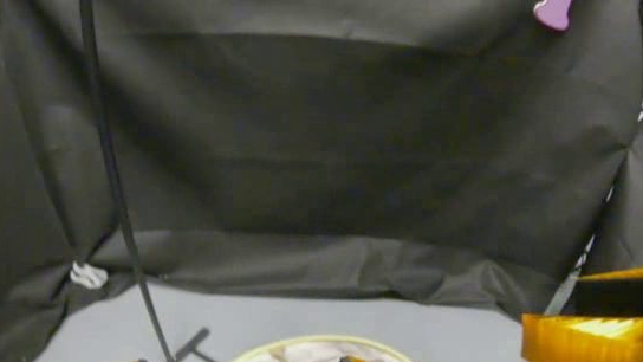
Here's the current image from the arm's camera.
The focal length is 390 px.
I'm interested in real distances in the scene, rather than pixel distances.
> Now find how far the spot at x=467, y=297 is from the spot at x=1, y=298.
About 55.6 in.
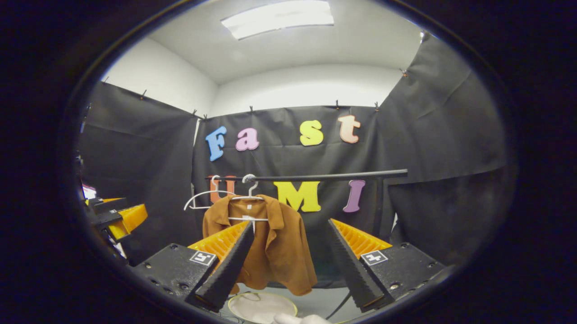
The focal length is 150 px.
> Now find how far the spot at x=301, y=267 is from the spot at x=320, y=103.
About 57.4 in.
